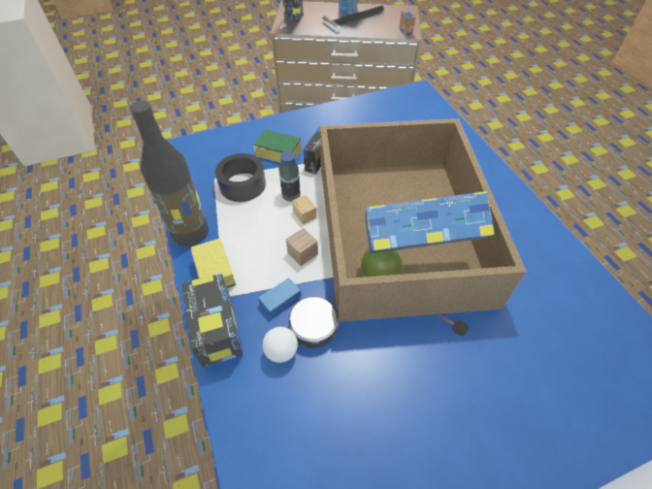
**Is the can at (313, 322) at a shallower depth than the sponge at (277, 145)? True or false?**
True

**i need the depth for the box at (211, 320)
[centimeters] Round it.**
Approximately 68 cm.

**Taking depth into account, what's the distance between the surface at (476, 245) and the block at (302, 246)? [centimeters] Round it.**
~34 cm

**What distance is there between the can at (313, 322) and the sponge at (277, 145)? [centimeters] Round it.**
It's about 47 cm.

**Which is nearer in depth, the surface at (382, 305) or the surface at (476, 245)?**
Looks like the surface at (382, 305).

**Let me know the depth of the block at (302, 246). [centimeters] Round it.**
Close to 81 cm.

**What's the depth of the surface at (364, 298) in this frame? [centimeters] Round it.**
Approximately 71 cm.

